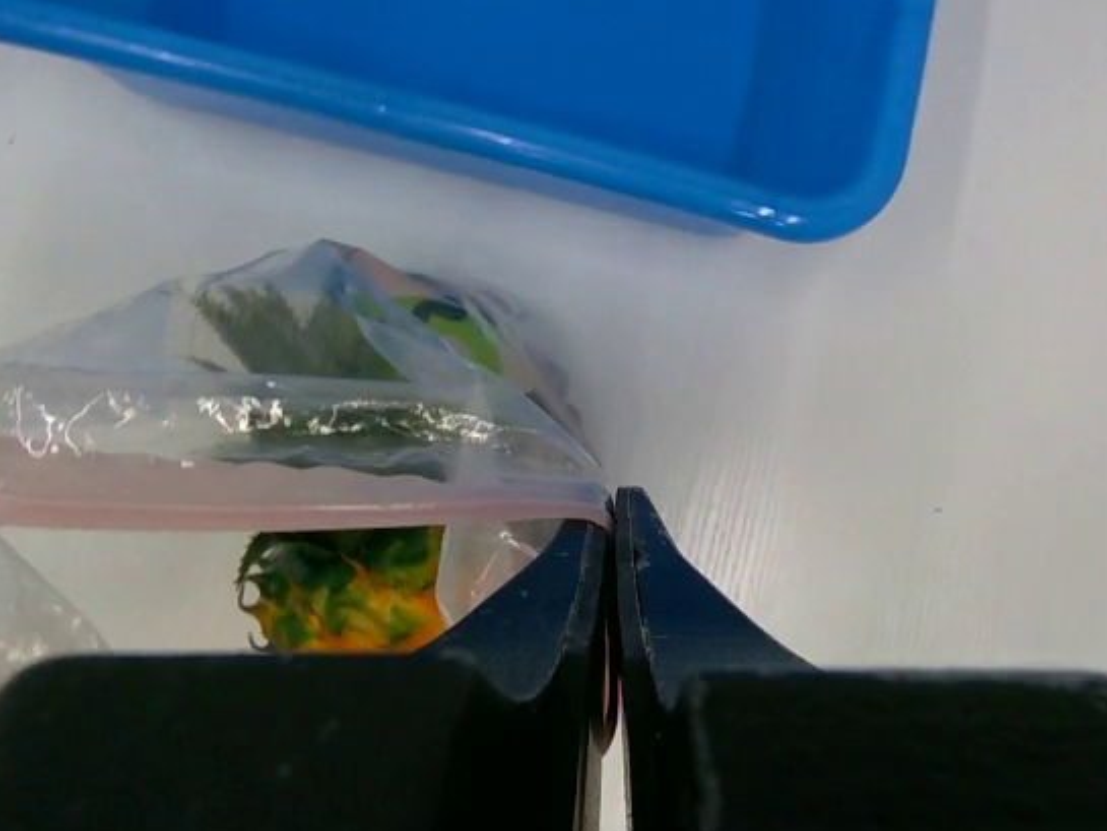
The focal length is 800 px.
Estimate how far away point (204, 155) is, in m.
0.402
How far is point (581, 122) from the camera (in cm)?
42.6
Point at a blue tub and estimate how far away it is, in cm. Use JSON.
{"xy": [699, 57], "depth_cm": 43.8}
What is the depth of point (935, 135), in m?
0.455
